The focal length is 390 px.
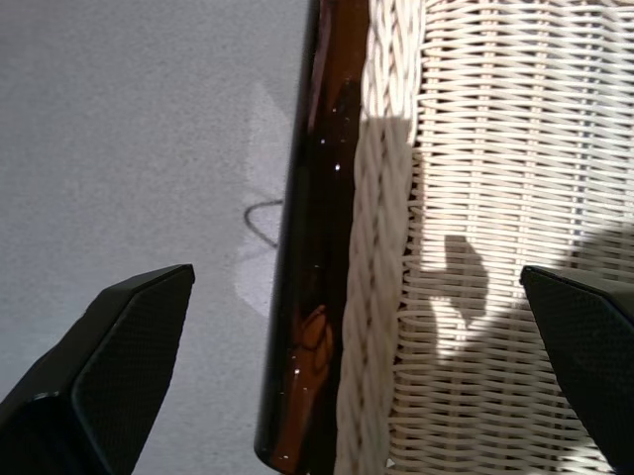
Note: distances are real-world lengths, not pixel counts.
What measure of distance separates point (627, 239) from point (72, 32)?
663 mm

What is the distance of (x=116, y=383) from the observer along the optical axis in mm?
72

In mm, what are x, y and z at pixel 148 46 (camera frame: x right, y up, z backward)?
(-226, 266, -520)

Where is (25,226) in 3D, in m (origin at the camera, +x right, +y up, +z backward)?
(-0.401, 0.022, -0.530)

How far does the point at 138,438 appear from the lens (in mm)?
80

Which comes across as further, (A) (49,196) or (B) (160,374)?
(A) (49,196)

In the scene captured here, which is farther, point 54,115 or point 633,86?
point 54,115

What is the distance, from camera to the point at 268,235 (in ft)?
1.652

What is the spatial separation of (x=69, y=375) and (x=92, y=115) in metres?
0.568

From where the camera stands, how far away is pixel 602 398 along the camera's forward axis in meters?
0.079

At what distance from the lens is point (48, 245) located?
527mm

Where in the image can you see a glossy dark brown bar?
[312,248]

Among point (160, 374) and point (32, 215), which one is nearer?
point (160, 374)

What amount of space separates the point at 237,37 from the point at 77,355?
53.2cm

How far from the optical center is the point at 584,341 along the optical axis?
0.083 m

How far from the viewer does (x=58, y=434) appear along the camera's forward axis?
60mm

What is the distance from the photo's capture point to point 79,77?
528 mm

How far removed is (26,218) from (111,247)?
133 millimetres
